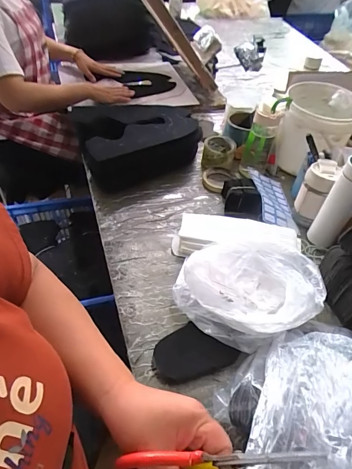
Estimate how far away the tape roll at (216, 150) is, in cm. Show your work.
Opposite edges: (218, 134), (218, 168)
True size ≈ 9.6 cm
Apparent size = 168 − 134 = 34 px
Focal length ≈ 340 px
Distance from the camera = focal length × true size ÷ apparent size = 340 × 9.6 ÷ 34 = 96.0 cm
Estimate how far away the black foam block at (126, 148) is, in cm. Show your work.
Opposite edges: (77, 135), (201, 135)
True size ≈ 34.3 cm
Apparent size = 201 − 77 = 124 px
Distance from the camera = focal length × true size ÷ apparent size = 340 × 34.3 ÷ 124 = 94.0 cm
